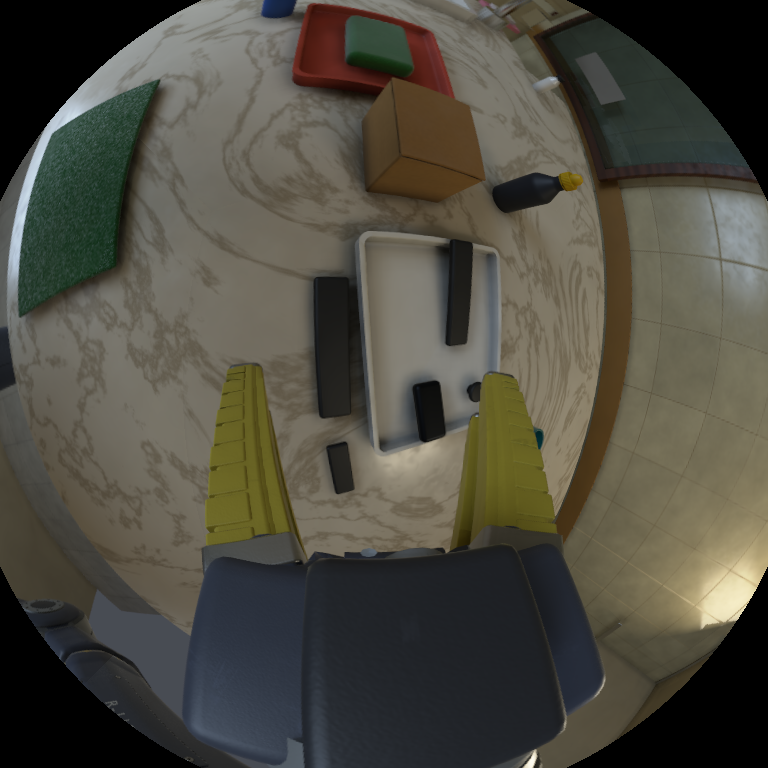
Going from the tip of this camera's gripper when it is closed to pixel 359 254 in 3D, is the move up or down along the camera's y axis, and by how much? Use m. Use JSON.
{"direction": "up", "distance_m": 0.161}

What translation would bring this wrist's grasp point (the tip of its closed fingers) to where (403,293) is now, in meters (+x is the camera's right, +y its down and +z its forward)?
(0.032, -0.131, 0.186)

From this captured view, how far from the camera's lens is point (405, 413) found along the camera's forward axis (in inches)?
15.10

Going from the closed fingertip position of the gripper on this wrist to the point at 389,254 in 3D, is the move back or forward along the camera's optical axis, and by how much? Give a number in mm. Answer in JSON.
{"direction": "forward", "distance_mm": 163}

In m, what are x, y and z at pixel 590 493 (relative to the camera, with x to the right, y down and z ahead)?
(1.053, 0.558, 0.923)

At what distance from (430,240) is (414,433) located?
0.288m

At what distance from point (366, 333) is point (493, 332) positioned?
0.235 metres

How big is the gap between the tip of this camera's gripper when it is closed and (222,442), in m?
0.088

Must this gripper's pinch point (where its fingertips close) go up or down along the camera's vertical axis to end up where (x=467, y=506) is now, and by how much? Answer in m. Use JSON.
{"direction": "down", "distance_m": 0.044}

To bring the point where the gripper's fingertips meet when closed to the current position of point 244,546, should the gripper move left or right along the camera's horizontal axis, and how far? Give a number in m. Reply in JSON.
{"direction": "left", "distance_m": 0.027}

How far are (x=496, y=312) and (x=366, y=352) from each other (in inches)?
9.43

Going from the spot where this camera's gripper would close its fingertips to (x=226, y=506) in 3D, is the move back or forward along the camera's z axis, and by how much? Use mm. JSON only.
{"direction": "back", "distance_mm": 92}

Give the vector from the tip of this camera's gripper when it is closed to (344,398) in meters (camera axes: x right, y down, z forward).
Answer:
(-0.045, 0.011, 0.182)

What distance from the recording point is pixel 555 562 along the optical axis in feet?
0.137

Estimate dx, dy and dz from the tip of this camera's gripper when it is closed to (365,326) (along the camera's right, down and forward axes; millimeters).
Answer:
(-16, -77, 155)

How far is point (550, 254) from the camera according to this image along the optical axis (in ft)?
1.507

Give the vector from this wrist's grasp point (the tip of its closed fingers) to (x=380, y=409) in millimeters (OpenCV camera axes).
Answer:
(1, 28, 217)

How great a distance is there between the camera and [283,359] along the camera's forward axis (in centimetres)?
29.7

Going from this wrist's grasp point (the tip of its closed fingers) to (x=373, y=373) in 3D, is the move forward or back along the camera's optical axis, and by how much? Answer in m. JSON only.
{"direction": "forward", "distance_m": 0.177}

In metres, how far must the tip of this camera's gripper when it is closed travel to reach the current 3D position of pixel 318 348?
0.176
